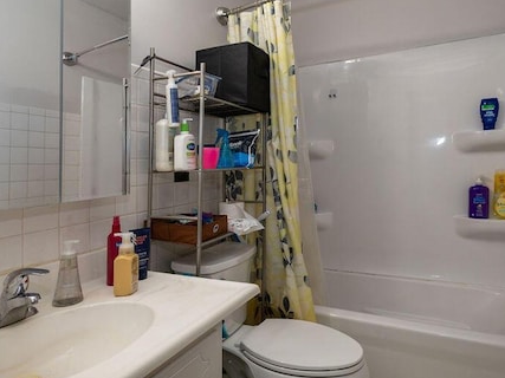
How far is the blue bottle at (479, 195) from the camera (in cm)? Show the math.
Endpoints: (479, 176), (479, 219)
Real size ~ 23.8 cm
Size in pixels = 219 - 176 = 43 px
Focal length ~ 330 px
Distance from the camera = focal length * real size / size in pixels = 330 * 23.8 / 43 = 182.7 cm
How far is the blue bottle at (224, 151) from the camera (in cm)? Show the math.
Endpoints: (224, 128), (226, 169)
Real size ~ 18.2 cm
Size in pixels = sqrt((226 - 224)**2 + (169 - 128)**2) = 41 px
Distance from the camera = focal length * real size / size in pixels = 330 * 18.2 / 41 = 146.5 cm
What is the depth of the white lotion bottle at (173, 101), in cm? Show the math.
Endpoints: (172, 69), (172, 126)
Real size ~ 21.0 cm
Size in pixels = 126 - 69 = 57 px
Distance from the camera = focal length * real size / size in pixels = 330 * 21.0 / 57 = 121.6 cm
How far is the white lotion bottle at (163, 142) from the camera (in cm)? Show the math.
Endpoints: (165, 118), (163, 171)
Real size ~ 19.9 cm
Size in pixels = sqrt((165 - 163)**2 + (171 - 118)**2) = 53 px
Distance from the camera = focal length * real size / size in pixels = 330 * 19.9 / 53 = 123.9 cm
